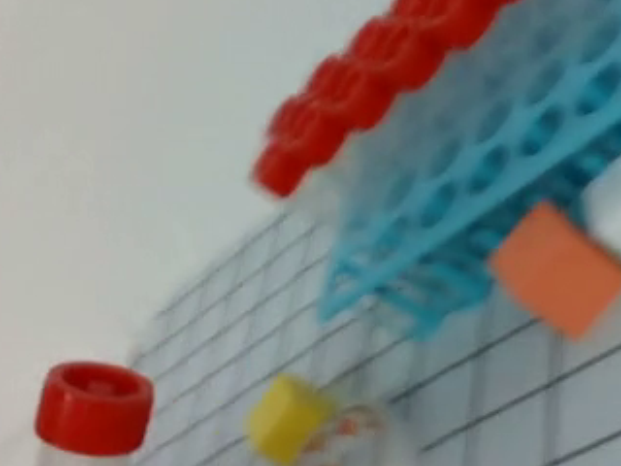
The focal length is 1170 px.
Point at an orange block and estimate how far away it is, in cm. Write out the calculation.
Position in the image: (559, 276)
Edges: (512, 234), (603, 312)
Size in pixels = √((603 − 512)² + (312 − 234)²) = 120 px
Real size ≈ 4.4 cm
Distance = focal length × real size / size in pixels = 1170 × 4.4 / 120 = 42.9 cm
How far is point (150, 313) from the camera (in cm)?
91.3
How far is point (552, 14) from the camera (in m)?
0.44
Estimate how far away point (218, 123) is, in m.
0.76
